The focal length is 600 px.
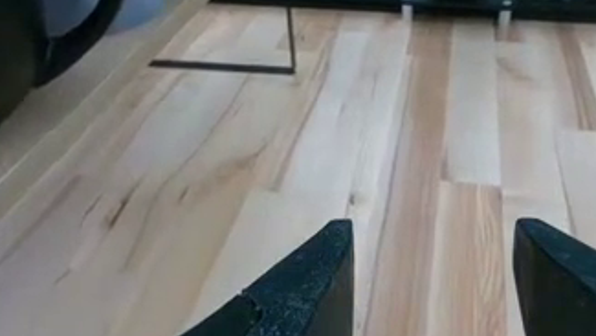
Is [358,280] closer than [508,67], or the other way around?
[358,280]

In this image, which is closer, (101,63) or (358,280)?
(101,63)

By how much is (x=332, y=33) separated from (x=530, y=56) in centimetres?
20.3

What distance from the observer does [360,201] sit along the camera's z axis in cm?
40.6

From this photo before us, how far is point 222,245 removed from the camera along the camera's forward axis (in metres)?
0.384

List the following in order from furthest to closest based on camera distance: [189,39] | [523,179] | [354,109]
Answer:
[189,39], [354,109], [523,179]

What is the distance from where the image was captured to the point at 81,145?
48.5cm

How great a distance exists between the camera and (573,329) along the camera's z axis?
7.7 centimetres

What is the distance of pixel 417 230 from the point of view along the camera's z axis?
37.8cm

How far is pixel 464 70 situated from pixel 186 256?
0.310 m

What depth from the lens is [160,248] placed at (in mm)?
386

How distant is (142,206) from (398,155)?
0.185 meters

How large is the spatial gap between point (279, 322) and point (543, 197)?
0.365 meters

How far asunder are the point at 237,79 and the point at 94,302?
10.08 inches

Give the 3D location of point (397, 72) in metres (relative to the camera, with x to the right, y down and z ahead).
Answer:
(0.093, -0.089, 0.544)

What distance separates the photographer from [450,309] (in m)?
0.327

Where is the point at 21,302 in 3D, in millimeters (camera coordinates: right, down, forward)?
(-154, 75, 362)

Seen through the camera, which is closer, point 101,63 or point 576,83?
point 101,63

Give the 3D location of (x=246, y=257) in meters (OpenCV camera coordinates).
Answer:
(-0.030, 0.054, 0.373)

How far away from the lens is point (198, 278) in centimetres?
36.3

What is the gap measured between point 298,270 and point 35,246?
0.355 metres

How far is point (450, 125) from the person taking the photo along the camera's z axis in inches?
18.45

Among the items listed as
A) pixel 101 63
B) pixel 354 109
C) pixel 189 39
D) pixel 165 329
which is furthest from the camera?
pixel 189 39
